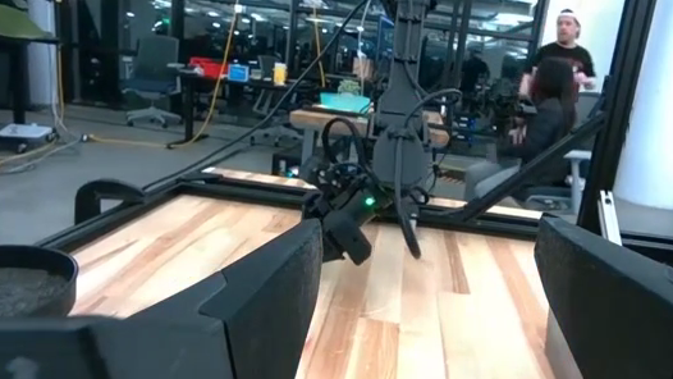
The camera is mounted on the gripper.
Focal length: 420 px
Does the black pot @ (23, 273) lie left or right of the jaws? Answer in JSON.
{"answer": "left"}
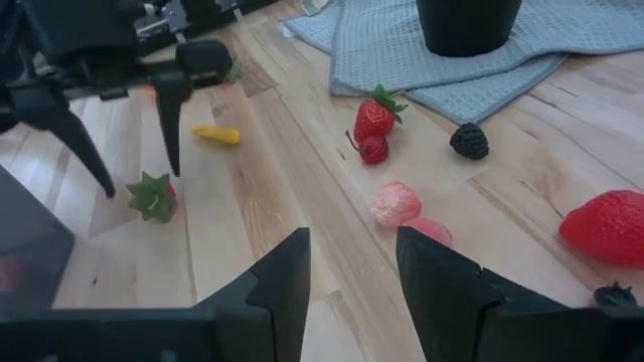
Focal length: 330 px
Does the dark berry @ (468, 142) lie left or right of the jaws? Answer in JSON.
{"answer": "right"}
